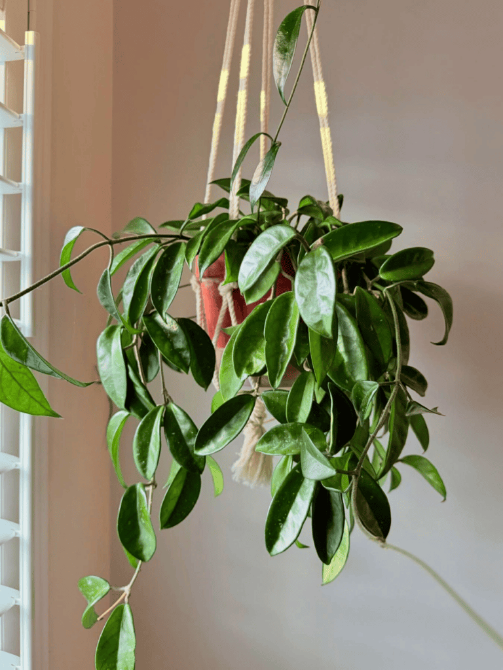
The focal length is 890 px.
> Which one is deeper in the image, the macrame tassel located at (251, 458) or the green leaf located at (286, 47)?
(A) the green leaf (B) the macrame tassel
B
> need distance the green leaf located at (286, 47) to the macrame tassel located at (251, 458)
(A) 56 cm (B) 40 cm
B
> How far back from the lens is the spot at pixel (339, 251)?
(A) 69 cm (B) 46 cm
A
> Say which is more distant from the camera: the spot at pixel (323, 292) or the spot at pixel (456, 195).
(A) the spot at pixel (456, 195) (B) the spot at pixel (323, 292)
A
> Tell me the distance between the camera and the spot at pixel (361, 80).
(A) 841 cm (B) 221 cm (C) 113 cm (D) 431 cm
C
